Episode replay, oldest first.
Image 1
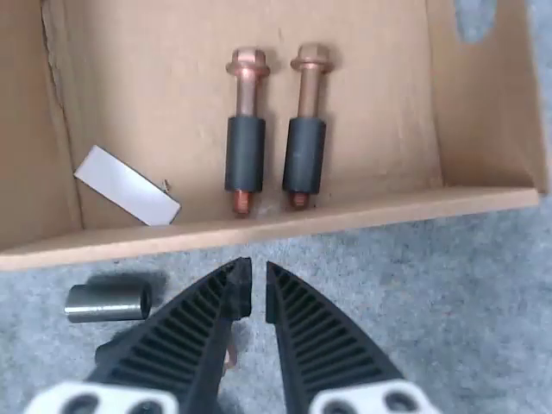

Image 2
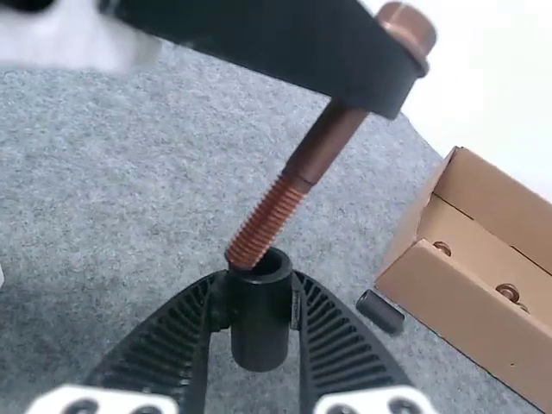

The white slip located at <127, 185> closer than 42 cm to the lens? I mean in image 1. Yes.
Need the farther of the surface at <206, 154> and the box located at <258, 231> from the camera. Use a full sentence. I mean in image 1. Of the surface at <206, 154> and the box located at <258, 231>, the more distant from the viewpoint is the surface at <206, 154>.
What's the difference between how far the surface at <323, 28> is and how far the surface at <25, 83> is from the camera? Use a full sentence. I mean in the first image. The camera's distance to the surface at <323, 28> is greater than its distance to the surface at <25, 83> by 3.5 cm.
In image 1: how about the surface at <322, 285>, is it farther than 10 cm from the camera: Yes.
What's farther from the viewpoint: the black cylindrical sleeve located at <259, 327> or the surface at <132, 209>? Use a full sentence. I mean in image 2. Of the black cylindrical sleeve located at <259, 327> and the surface at <132, 209>, the one farther from the camera is the surface at <132, 209>.
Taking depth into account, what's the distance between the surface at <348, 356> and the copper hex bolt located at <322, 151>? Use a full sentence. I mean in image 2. The segment joining the surface at <348, 356> and the copper hex bolt located at <322, 151> has a length of 5.4 cm.
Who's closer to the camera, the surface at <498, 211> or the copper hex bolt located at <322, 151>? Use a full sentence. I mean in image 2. Of the surface at <498, 211> and the copper hex bolt located at <322, 151>, the shallower in depth is the copper hex bolt located at <322, 151>.
